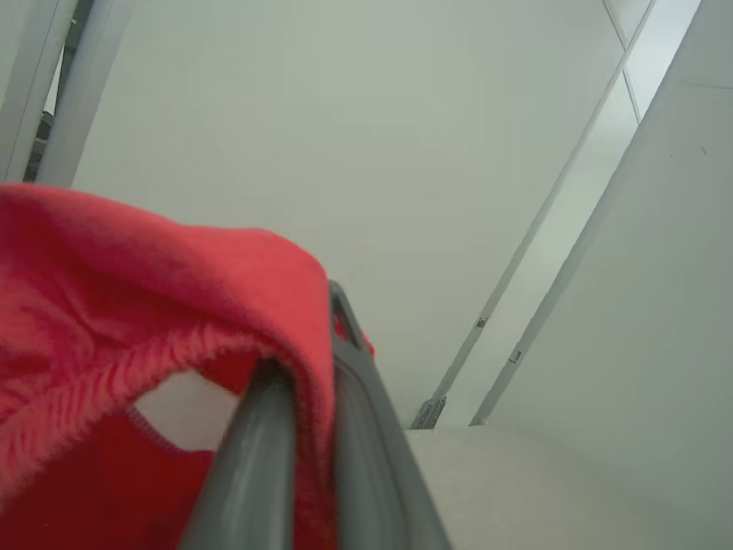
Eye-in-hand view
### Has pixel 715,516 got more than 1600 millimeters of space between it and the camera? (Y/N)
N.

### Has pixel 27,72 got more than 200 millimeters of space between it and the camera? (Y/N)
Y.

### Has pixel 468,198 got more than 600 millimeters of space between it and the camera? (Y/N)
Y.

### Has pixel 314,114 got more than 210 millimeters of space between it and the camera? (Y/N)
Y.

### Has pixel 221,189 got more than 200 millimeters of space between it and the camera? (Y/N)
Y.

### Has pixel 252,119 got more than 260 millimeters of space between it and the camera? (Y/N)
Y.

